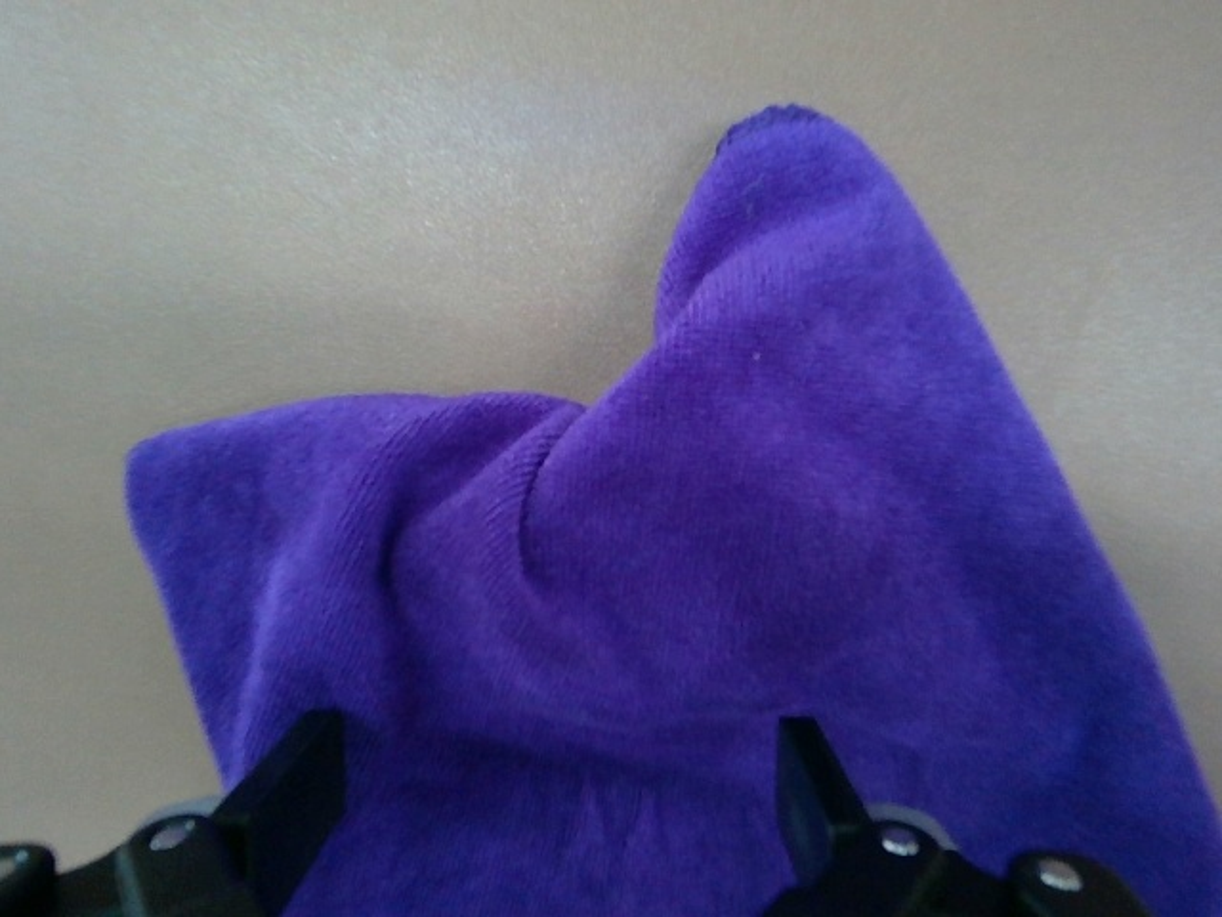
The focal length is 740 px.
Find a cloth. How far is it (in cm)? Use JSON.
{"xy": [562, 606], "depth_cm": 13.5}
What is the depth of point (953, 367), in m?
0.129
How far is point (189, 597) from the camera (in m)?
0.146
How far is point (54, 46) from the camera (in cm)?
15.3
